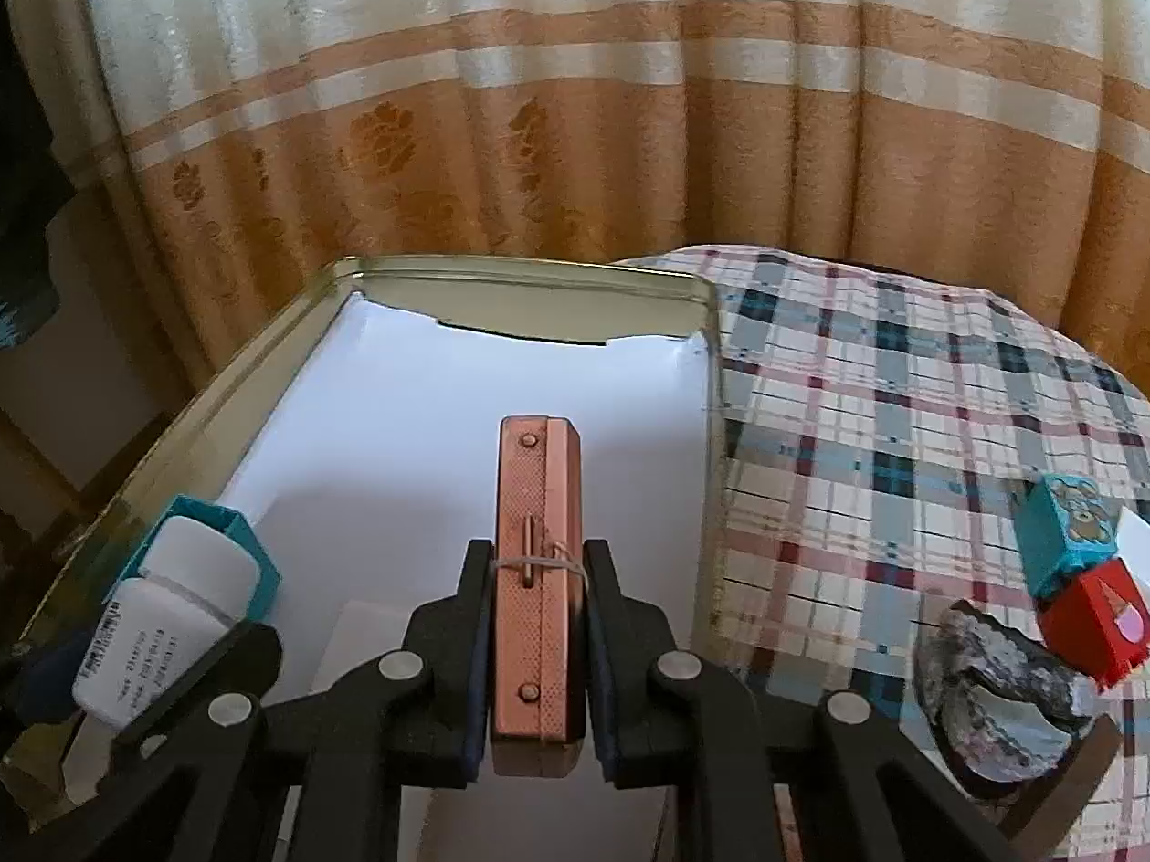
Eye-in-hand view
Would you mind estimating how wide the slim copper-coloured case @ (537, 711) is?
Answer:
16 mm
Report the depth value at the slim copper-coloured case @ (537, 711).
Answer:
87 mm
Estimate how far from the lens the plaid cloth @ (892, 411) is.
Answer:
233 mm
